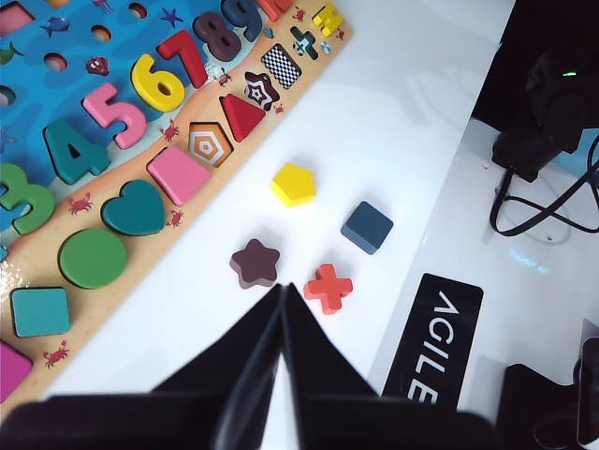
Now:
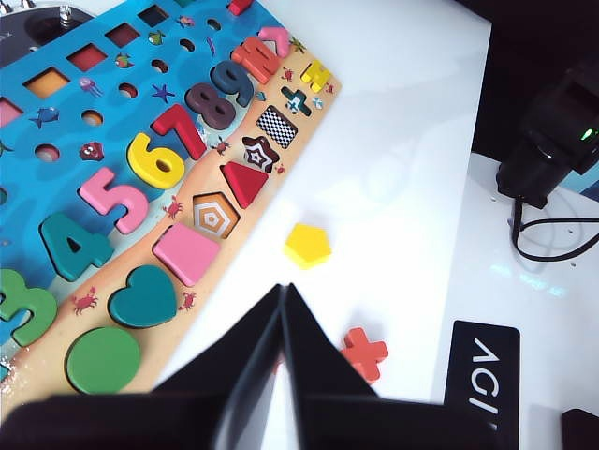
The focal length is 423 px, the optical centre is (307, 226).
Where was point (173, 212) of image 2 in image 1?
[170, 135]
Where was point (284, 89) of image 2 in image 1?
[293, 29]
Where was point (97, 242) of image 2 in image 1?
[96, 152]
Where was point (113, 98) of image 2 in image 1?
[123, 17]
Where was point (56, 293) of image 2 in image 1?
[55, 193]
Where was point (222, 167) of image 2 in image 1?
[221, 98]
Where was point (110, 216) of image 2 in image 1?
[110, 129]
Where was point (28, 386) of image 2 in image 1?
[24, 270]
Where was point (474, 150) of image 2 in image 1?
[474, 115]
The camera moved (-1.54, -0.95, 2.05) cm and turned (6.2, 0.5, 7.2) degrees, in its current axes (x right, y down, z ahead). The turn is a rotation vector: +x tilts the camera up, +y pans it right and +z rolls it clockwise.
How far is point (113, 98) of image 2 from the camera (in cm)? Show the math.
In image 1: (123, 17)
Lens distortion: small
Corrected for the turn = (123, 17) rotated by (-6.2, -0.5, -7.2) degrees = (106, 94)
Parallax in x = 106 - 113 = -7 px, too small to triangulate
Estimated depth: about 30.1 cm
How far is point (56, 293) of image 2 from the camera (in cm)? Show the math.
In image 1: (55, 193)
Lens distortion: small
Corrected for the turn = (55, 193) rotated by (-6.2, -0.5, -7.2) degrees = (50, 271)
Parallax in y = 271 - 293 = -22 px
Pixels from centre = 271 - 226 = 45 px
Depth = (focal length * move down - pixels from centre * move ahead) / parallax = (423 * (-0.95) - 45 * 2.05) / (-22) = (-401.85 - 92.25) / (-22) = -494.1 / (-22) = 22.5 cm
